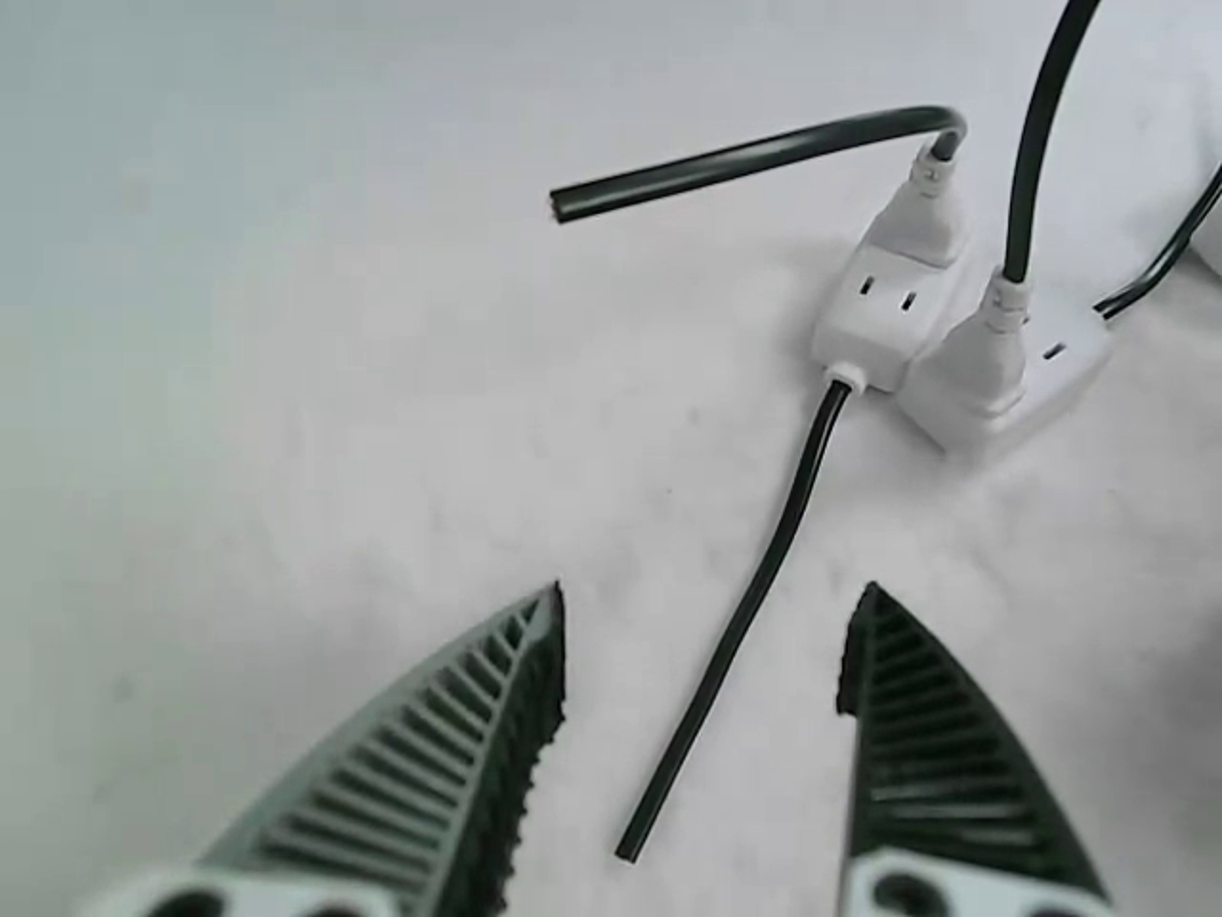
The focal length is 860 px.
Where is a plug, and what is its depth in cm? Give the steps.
Location: (898, 285)
Opposite edges: (841, 378), (956, 187)
Size in the image = √((956 − 841)² + (378 − 187)²) = 223 px
Real size ≈ 5.8 cm
Depth = focal length × real size ÷ size in the image = 860 × 5.8 ÷ 223 = 22.4 cm
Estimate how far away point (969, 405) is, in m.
0.22
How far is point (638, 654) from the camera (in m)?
0.22
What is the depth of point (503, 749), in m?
0.09
